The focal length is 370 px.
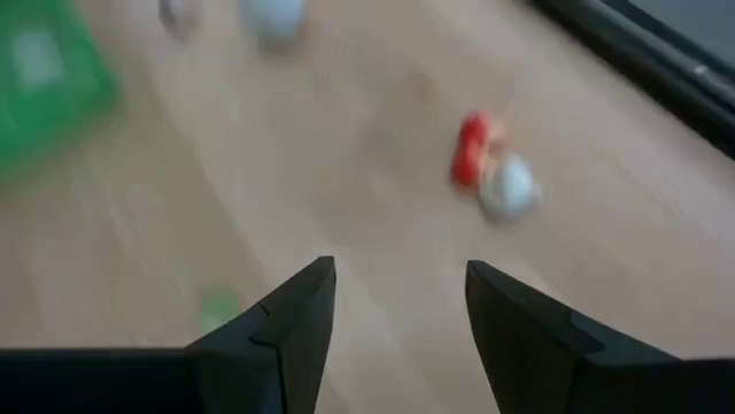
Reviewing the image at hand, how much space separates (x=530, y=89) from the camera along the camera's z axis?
28.4 cm

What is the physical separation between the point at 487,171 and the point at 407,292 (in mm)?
93

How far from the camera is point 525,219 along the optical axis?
0.809 ft

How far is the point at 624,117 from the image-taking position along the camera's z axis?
268 millimetres

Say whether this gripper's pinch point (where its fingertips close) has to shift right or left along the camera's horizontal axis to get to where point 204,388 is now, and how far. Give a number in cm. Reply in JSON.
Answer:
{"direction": "left", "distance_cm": 2.6}

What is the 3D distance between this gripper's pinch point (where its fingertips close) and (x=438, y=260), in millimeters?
137

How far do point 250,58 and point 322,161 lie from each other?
0.416 feet

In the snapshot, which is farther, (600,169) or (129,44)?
(129,44)

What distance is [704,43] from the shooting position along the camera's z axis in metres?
0.272

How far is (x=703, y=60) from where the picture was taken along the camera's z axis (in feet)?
0.860

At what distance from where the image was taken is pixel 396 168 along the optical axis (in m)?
0.269

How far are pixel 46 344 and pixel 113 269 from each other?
0.195ft

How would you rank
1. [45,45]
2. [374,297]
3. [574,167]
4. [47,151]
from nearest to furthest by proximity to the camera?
[374,297], [574,167], [47,151], [45,45]

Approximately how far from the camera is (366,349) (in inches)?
8.85

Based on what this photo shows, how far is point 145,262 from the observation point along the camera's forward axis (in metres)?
0.259

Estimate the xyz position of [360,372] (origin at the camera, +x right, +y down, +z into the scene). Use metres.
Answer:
(-0.005, 0.097, 0.220)

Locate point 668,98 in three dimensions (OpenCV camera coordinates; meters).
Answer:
(0.217, -0.080, 0.266)

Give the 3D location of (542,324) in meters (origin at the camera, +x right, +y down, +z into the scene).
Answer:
(0.032, 0.022, 0.068)

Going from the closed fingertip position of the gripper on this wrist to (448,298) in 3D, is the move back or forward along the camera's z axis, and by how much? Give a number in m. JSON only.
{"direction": "forward", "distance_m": 0.123}

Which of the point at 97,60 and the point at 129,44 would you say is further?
the point at 129,44

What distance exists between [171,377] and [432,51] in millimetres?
317

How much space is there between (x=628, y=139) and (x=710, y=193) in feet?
0.194

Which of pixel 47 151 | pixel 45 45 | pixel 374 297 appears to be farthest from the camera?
pixel 45 45

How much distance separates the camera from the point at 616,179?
251mm

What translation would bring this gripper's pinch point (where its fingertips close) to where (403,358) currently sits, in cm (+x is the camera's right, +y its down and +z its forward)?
(1.0, 7.1, 11.2)

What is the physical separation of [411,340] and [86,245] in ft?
0.793
